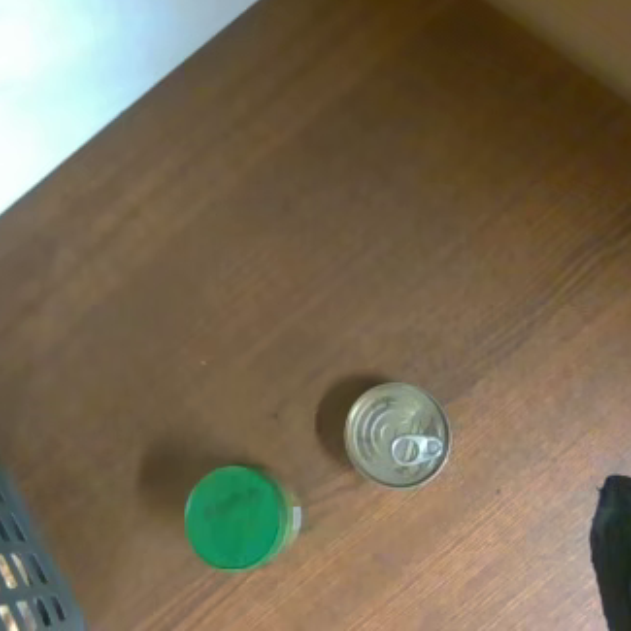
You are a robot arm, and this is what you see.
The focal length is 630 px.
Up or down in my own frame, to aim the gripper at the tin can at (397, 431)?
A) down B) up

A

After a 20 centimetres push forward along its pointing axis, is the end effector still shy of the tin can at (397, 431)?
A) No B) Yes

B

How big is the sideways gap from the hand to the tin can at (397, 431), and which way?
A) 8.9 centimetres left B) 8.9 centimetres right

B

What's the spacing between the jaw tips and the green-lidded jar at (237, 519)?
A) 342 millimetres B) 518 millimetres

A

